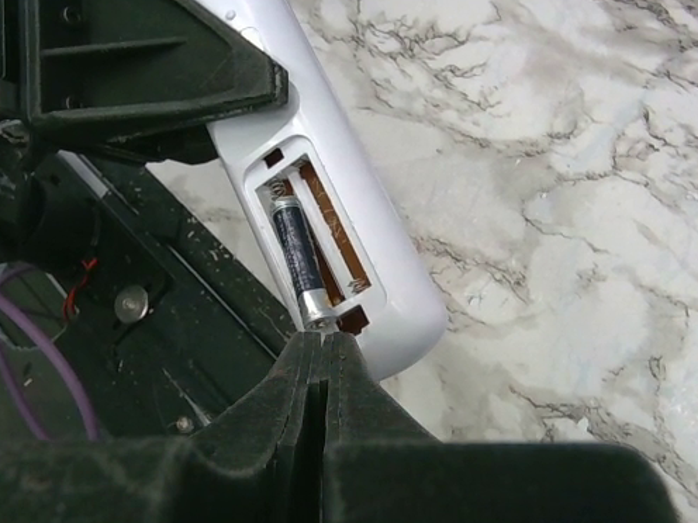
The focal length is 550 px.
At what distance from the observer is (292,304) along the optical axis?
166 millimetres

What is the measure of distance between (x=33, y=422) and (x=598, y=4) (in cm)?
50.5

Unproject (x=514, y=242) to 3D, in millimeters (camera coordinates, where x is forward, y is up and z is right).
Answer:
(347, 12, 104)

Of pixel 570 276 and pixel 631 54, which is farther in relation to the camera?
pixel 631 54

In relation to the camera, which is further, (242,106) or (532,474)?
(242,106)

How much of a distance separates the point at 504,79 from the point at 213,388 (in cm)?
29.2

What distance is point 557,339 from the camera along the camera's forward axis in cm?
32.5

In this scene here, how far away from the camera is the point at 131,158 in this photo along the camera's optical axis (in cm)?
21.6

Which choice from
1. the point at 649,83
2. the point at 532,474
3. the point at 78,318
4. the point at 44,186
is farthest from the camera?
the point at 78,318

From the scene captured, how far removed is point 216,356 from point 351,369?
0.985 feet

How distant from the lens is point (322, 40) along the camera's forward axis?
1.413ft

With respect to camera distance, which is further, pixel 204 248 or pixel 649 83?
pixel 204 248

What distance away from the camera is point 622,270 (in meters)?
0.323

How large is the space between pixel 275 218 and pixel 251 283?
0.778 ft

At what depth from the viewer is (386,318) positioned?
156 mm

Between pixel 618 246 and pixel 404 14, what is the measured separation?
228mm

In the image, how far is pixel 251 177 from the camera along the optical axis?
0.175 m

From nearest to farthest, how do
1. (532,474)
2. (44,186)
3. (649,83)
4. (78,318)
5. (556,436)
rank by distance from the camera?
(532,474) < (556,436) < (649,83) < (44,186) < (78,318)

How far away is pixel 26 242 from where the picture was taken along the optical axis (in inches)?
14.77

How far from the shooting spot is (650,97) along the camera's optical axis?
1.125 feet

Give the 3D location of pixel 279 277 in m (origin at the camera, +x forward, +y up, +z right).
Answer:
(0.170, -0.005, -0.021)

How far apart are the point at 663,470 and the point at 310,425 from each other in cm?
28.4

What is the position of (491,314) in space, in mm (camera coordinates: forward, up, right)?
(340, -33, 88)
